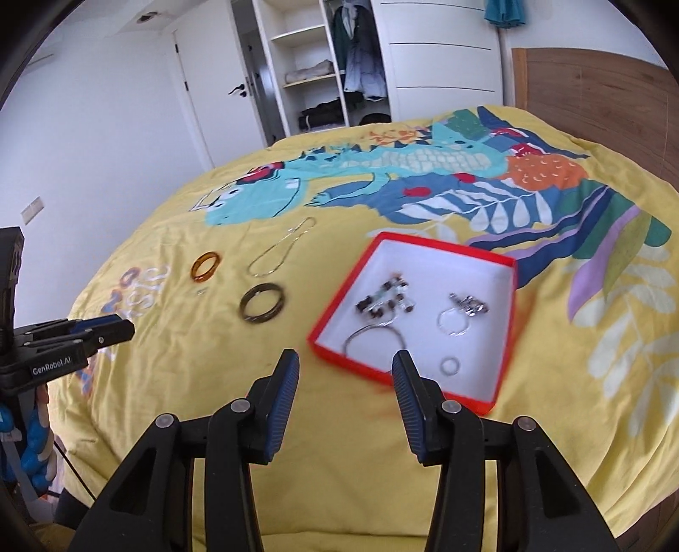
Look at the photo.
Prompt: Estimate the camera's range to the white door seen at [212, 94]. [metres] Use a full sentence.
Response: Relative to the camera, the white door seen at [212, 94] sits at a depth of 1.500m.

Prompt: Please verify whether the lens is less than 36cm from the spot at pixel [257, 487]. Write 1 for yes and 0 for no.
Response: 1

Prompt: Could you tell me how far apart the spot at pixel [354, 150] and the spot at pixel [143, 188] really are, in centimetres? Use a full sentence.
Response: The estimated distance from the spot at pixel [143, 188] to the spot at pixel [354, 150] is 174.5cm.

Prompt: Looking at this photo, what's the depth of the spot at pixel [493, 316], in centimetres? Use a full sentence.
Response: The spot at pixel [493, 316] appears at a camera distance of 28.3cm.

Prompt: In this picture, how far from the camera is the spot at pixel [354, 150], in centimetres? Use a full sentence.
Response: From the lens, the spot at pixel [354, 150] is about 82.7cm away.

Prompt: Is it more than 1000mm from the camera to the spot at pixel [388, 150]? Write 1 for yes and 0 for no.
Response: 0

